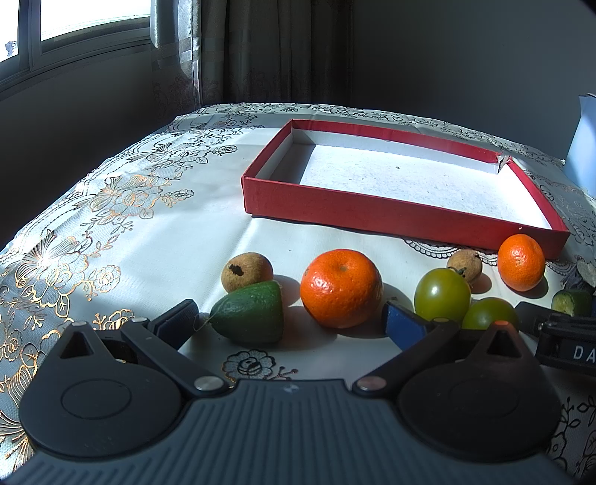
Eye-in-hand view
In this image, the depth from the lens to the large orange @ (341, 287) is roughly one hundred thirty-two millimetres.
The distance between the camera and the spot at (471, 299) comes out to one hundred fifty-nine millimetres.
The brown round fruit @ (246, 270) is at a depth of one hundred fifty-one millimetres.
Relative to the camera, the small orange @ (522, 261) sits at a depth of one hundred forty-six millimetres.
